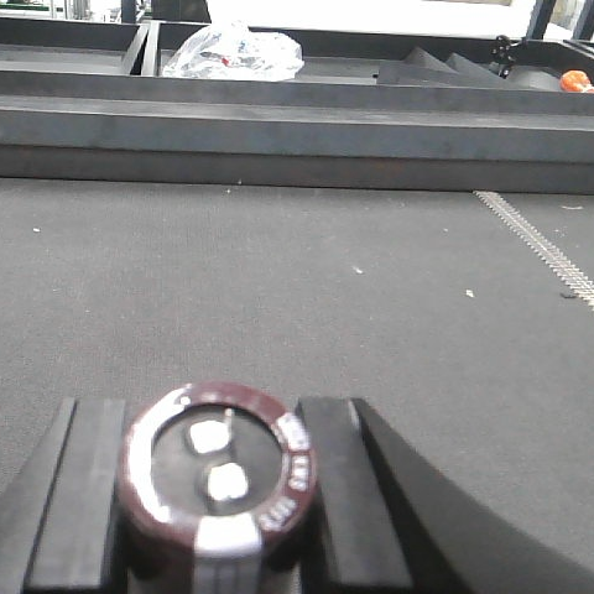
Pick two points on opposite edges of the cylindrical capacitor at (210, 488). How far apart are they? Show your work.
Actual size: about 2.8 cm
Endpoints: (118, 488), (314, 488)
Size in pixels = 314 - 118 = 196 px
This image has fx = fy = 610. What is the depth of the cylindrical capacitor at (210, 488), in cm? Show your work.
Distance = focal length * actual size / size in pixels = 610 * 2.8 / 196 = 8.7 cm
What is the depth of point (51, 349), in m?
0.462
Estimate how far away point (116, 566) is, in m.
0.081
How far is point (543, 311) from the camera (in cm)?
55.2
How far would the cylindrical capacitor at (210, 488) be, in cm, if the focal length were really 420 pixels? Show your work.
Distance = focal length * actual size / size in pixels = 420 * 2.8 / 196 = 6.0 cm
